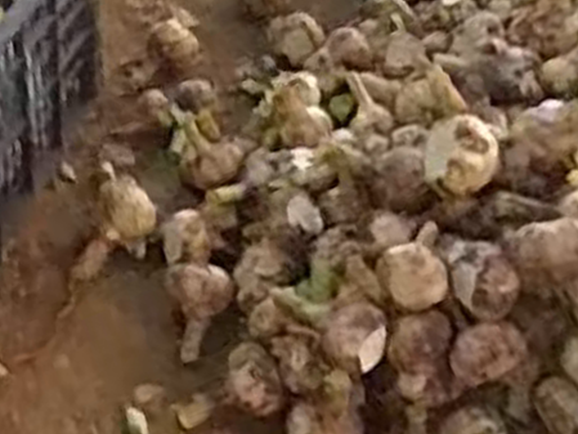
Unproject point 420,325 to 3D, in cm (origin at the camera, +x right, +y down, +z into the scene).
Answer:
(9.3, 7.6, 74.9)

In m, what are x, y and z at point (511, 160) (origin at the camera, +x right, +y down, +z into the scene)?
(0.171, -0.045, 0.795)

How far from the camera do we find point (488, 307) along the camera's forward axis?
2.404 ft

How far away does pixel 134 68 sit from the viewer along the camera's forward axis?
3.506 feet

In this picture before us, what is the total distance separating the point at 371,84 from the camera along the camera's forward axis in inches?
38.18

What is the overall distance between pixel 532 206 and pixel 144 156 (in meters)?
0.382

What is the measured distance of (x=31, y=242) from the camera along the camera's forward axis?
34.63 inches

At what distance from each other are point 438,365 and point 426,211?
122mm

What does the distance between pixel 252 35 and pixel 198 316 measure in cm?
44.6

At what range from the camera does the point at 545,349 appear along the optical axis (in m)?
0.755

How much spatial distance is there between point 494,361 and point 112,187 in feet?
1.149

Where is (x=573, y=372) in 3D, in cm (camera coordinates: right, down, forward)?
(19.4, 10.5, 72.8)

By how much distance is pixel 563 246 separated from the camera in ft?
2.311

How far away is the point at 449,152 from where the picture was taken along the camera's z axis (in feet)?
2.518

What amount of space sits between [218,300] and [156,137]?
0.714 ft

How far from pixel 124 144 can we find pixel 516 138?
38.2 centimetres

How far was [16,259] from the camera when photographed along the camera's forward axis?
0.861 m

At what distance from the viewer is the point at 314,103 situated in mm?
938
